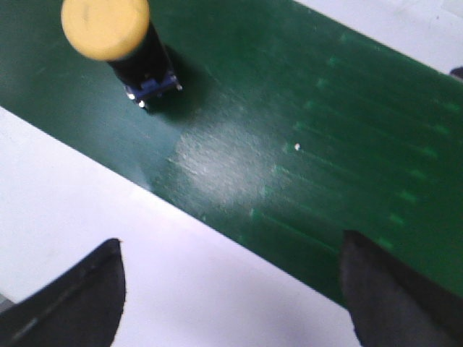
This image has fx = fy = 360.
* **the yellow button at (105, 29) left/right of gripper:** left
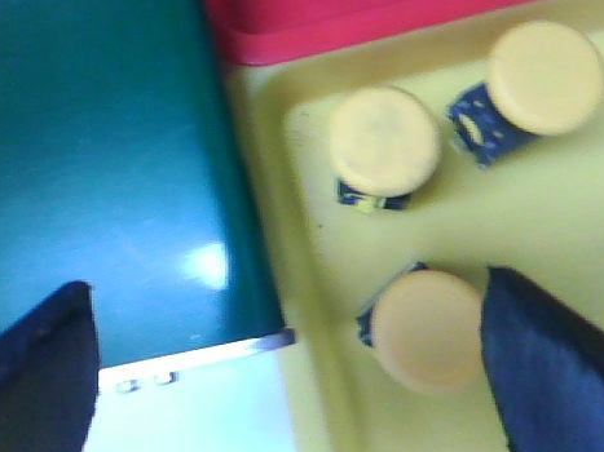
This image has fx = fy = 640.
* **the yellow button at (545, 75) left/right of gripper:** right
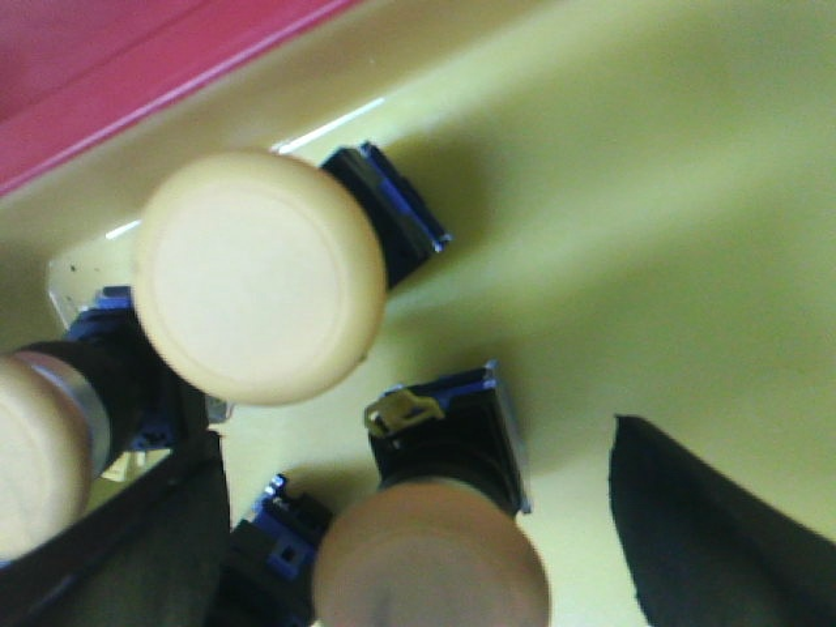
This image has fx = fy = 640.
* **the yellow button at (259, 280) left/right of gripper:** left
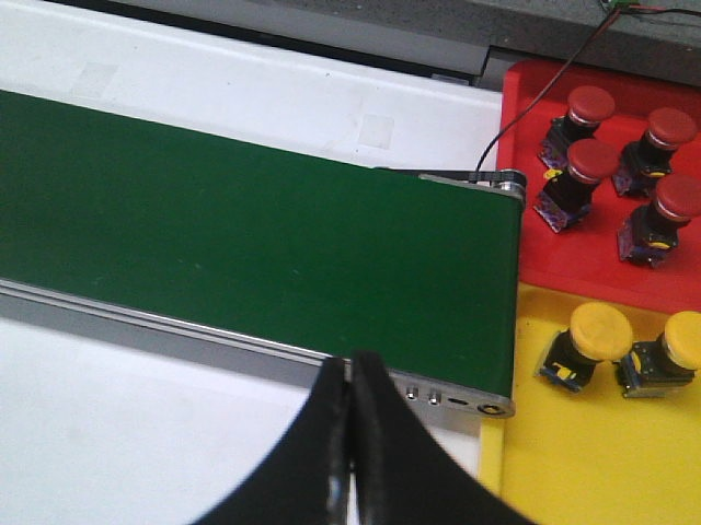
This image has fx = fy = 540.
* **the red tray at (575, 261) left/right of gripper:** right
